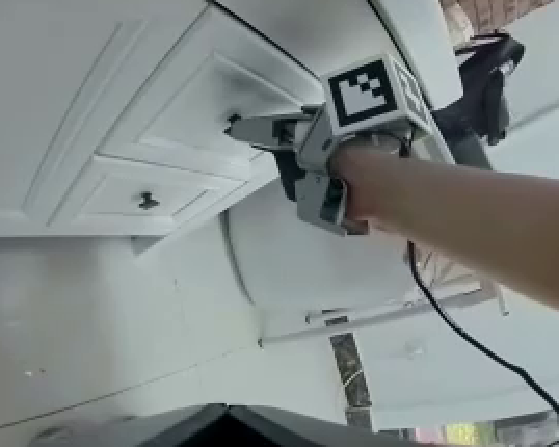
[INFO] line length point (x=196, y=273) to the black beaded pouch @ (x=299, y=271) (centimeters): can't see any black beaded pouch
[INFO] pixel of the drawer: (x=210, y=96)
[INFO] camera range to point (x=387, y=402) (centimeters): 136.7
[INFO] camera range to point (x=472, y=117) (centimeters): 92.4
